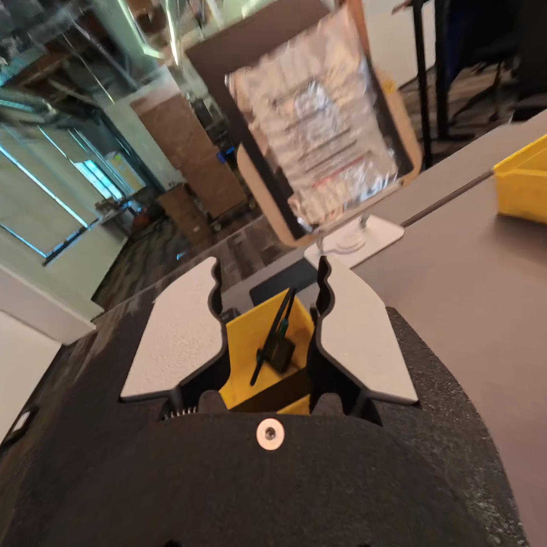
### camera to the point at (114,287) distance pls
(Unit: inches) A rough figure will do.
141 inches.

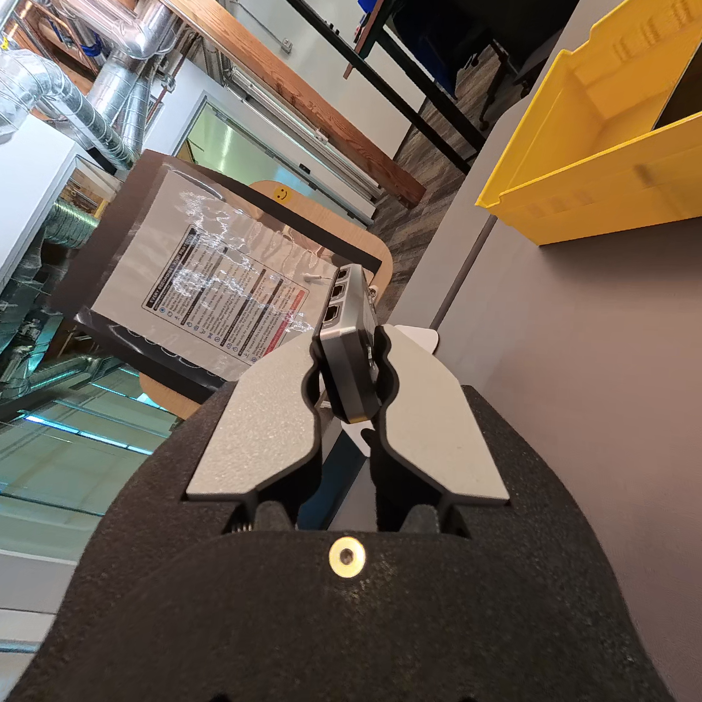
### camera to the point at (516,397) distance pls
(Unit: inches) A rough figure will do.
12 inches.

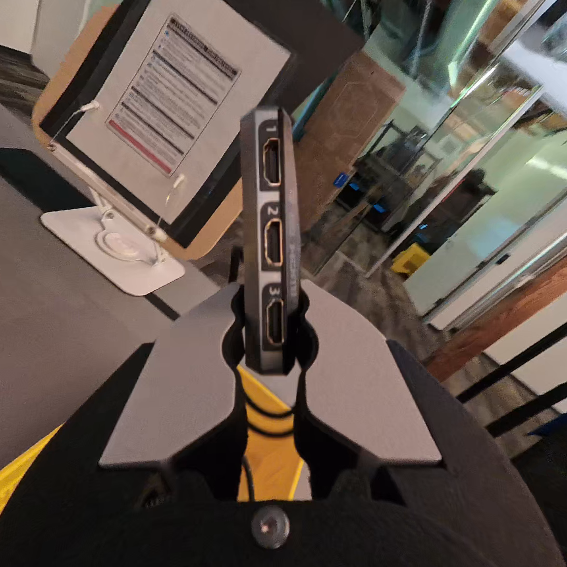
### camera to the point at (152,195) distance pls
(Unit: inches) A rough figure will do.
19 inches.

